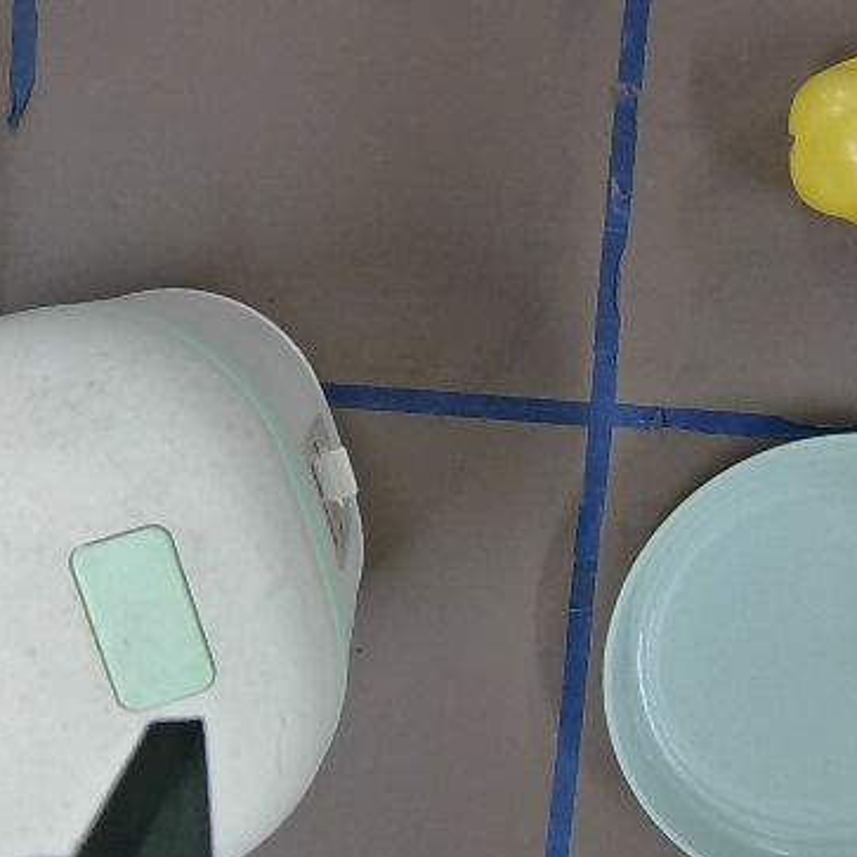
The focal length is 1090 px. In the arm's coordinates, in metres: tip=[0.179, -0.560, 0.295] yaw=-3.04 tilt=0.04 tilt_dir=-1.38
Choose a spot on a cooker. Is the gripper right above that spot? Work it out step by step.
Cooker: pixel (1, 577)
Where the gripper would land: (488, 440)
Error right in the picture ≈ -0.125 m
Error up in the picture ≈ -0.004 m
Picture right, in the arm's axes = (cos(yaw), sin(yaw)) = (cos(-3.04), sin(-3.04)) = (-0.995, -0.101)
Picture up, in the arm's axes = (-sin(yaw), cos(yaw)) = (0.101, -0.995)
Move = error right · picture right + error up · picture up = -0.125 · (-0.995, -0.101) + (-0.004) · (0.101, -0.995) = (0.124, 0.017) m
Goal = tip + move = (0.179, -0.560) + (0.124, 0.017) = (0.303, -0.543) m
Length of the move = √(0.124² + 0.017²) = 0.125 m
Lined up (within 0.02 m)? 0.125 ≥ 0.02, so no
